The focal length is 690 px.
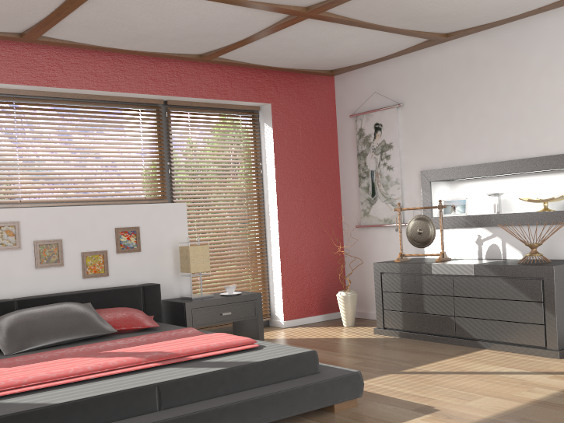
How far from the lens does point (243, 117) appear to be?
649 cm

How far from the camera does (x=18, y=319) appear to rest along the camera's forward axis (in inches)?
168

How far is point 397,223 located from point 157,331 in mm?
2606

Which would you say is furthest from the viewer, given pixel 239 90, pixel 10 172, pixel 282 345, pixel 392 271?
pixel 239 90

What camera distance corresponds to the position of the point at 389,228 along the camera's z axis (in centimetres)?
640

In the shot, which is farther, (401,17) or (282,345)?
(401,17)

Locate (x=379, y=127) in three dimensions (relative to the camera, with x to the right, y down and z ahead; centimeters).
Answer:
(91, -78, 644)

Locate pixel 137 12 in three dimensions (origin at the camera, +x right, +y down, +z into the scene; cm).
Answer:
(-89, -123, 436)

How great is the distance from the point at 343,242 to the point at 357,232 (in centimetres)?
23

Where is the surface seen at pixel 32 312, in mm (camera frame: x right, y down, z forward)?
(-1550, 633, 4344)

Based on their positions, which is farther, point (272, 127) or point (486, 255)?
point (272, 127)

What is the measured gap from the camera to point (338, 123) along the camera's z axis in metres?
6.94

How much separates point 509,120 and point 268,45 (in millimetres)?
1946

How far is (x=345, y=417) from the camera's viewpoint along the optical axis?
3412 millimetres

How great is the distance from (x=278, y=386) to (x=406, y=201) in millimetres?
3217

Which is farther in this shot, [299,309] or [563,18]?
[299,309]

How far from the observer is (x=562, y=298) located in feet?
14.6

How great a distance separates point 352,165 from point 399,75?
1.02 m

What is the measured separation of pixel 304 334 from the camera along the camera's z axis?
19.6 ft

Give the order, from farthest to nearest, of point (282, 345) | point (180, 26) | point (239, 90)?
point (239, 90), point (180, 26), point (282, 345)

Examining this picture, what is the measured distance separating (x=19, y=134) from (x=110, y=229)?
99 centimetres

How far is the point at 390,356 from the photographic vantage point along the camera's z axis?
4.82 metres

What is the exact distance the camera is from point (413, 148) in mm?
6125
